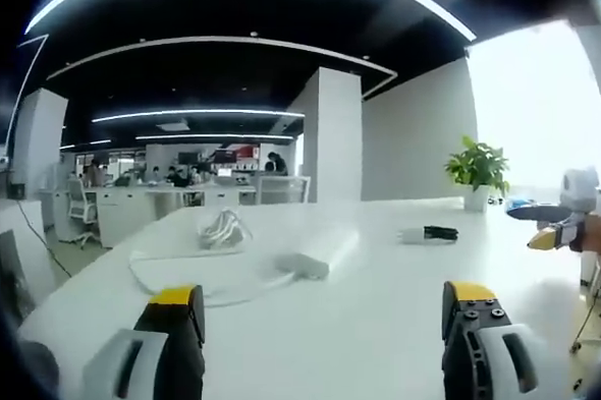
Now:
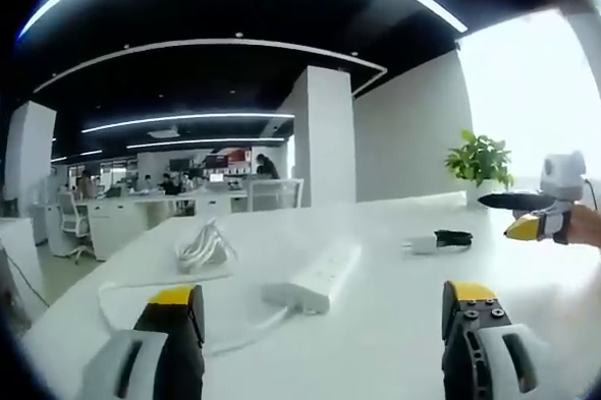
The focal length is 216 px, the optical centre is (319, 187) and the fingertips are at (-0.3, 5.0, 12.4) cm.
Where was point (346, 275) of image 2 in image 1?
[344, 253]
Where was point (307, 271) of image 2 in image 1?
[312, 245]
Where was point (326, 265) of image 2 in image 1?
[328, 243]
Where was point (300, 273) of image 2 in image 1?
[306, 246]
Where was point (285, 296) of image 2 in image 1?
[292, 265]
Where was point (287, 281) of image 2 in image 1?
[296, 251]
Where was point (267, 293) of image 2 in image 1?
[276, 263]
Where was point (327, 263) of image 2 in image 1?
[329, 242]
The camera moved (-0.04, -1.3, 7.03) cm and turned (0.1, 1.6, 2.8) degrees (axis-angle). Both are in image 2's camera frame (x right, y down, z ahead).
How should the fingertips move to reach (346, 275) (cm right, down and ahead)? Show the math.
Match in image 1: (344, 253)
Lens distortion: too large to triangulate
Depth ≈ 29.0 cm
Right of the camera ≈ 3.9 cm
Down from the camera ≈ 12.6 cm
From the fingertips = (right, down, depth) - fingertips = (3.9, 12.6, 29.0) - (-0.3, 5.0, 12.4) = (4.2, 7.6, 16.6) cm
Between the fingers? no
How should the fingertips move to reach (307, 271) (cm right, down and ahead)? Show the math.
Match in image 1: (312, 245)
Lens distortion: too large to triangulate
Depth ≈ 26.5 cm
Right of the camera ≈ -1.6 cm
Down from the camera ≈ 10.9 cm
From the fingertips = (right, down, depth) - fingertips = (-1.6, 10.9, 26.5) - (-0.3, 5.0, 12.4) = (-1.3, 5.9, 14.1) cm
Between the fingers? no
